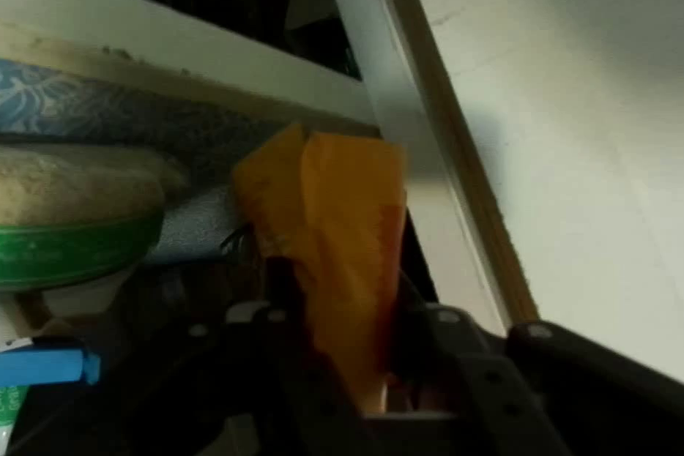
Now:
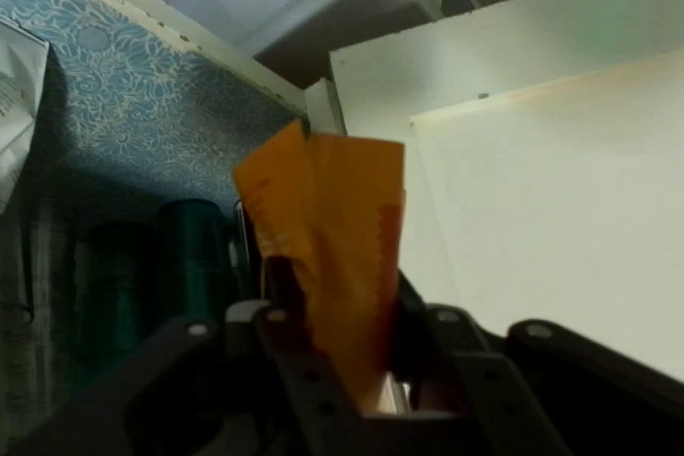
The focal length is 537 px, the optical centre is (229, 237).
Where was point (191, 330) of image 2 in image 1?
on the gripper
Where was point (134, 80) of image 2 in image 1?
out of view
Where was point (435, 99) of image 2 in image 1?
out of view
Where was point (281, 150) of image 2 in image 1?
moved
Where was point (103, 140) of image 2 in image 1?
out of view
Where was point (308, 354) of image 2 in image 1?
on the gripper
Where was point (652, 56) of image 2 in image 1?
out of view
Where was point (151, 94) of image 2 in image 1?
out of view
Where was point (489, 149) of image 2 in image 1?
out of view
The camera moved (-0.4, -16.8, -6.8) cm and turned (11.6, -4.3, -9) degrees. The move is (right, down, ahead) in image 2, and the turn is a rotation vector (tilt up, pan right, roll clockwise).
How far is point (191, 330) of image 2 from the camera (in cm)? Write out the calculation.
Match in image 1: it moves with the camera, so can't triangulate
Estimated depth: about 11.9 cm
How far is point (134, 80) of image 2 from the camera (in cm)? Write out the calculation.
Match in image 1: out of view, so can't triangulate
Estimated depth: about 36.3 cm
